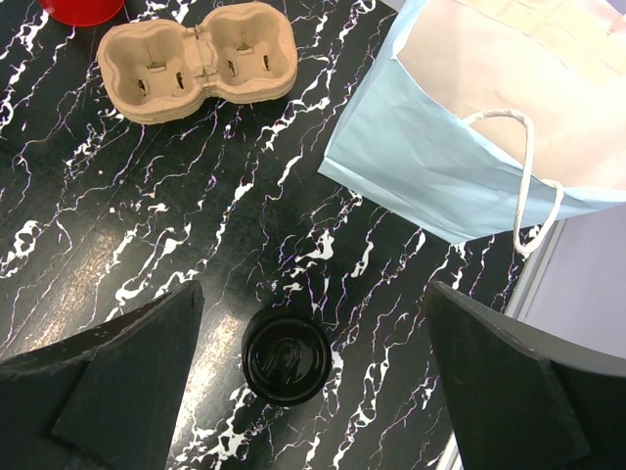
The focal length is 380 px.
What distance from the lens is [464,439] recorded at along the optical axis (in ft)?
0.362

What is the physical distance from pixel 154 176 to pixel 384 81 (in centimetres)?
32.4

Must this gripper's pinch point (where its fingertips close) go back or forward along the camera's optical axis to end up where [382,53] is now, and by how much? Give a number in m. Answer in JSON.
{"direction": "forward", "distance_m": 0.130}

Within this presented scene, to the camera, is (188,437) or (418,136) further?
(188,437)

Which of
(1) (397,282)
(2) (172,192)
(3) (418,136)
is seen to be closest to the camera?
(3) (418,136)

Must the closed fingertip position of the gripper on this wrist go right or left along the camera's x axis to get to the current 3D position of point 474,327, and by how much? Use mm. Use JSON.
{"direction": "right", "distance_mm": 44}

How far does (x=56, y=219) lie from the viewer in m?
0.445

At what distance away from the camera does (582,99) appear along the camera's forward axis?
1.119ft

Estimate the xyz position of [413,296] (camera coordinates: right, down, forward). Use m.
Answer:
(0.126, 0.074, 0.501)

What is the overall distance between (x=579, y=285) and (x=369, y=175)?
33.3 cm

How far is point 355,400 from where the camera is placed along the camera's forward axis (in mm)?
472

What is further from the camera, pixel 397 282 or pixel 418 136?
pixel 397 282

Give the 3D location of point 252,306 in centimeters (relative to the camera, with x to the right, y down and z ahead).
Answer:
(-7.8, 8.3, 46.8)

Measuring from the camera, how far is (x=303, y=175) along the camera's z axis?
498mm

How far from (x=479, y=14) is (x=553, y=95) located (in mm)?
107

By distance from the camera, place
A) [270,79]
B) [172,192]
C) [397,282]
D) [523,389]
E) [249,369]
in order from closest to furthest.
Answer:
[523,389] < [249,369] < [270,79] < [172,192] < [397,282]

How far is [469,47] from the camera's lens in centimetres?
35.6

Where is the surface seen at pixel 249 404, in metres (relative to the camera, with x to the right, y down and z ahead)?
(-0.079, 0.197, 0.453)

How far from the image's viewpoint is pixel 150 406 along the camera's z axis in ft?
0.337

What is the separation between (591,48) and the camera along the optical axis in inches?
11.96

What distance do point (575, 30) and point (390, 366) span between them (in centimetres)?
39.1

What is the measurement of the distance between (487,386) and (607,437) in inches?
1.46

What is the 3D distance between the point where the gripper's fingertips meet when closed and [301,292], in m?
0.333

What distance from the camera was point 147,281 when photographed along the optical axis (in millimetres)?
452

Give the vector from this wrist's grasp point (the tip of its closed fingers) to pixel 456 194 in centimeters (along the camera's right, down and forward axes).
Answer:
(12.7, -6.0, 19.4)

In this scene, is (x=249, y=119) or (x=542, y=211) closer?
(x=542, y=211)

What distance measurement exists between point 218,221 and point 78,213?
0.162 m
